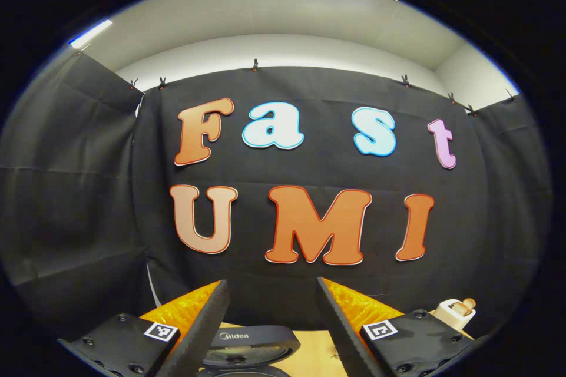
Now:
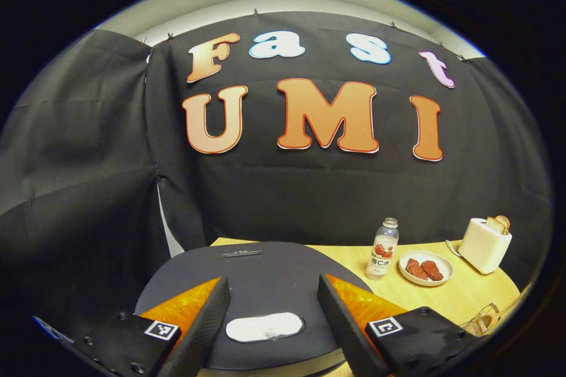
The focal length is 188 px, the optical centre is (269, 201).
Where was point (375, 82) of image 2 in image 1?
[372, 185]
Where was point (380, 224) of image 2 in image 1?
hidden
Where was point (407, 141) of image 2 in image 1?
[391, 247]
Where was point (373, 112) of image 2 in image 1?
[364, 224]
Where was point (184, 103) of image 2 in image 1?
[172, 190]
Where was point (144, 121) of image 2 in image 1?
[132, 196]
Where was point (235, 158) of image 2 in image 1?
[223, 261]
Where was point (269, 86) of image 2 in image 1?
[261, 191]
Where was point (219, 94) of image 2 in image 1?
[208, 192]
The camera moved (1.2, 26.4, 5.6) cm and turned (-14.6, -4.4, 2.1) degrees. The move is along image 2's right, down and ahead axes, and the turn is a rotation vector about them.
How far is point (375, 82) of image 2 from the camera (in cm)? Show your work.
Same point in image 1: (372, 185)
Lens distortion: too large to triangulate
Depth by eye ≈ 44.7 cm
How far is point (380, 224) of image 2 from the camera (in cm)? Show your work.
Same point in image 1: hidden, so can't triangulate
Depth by eye ≈ 58.9 cm
